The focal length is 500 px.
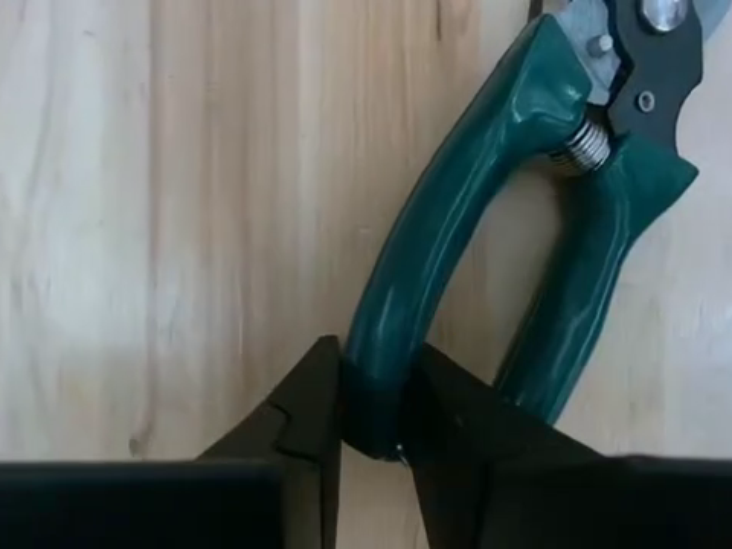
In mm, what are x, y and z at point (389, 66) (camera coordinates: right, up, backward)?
(6, 52, -124)

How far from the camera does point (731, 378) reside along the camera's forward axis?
0.129 metres

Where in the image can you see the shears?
(374, 366)

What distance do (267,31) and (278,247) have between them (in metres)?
0.054

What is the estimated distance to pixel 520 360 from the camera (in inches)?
4.22

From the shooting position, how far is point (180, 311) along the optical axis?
0.369 feet

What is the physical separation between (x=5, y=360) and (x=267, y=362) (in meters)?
0.060

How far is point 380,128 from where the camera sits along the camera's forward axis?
0.403 ft

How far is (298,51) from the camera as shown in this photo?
0.121 meters

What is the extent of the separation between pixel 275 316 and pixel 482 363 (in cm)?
4.9

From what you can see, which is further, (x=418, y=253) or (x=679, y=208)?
(x=679, y=208)

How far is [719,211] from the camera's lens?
13.0cm

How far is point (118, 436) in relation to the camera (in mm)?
108

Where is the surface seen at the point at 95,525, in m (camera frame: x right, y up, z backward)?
(-0.020, -0.018, -0.034)

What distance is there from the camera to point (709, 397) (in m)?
0.128

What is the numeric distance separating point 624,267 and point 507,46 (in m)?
0.063

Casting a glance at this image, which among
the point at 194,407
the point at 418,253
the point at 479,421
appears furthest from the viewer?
the point at 194,407

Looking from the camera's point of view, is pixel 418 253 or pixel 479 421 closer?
pixel 479 421
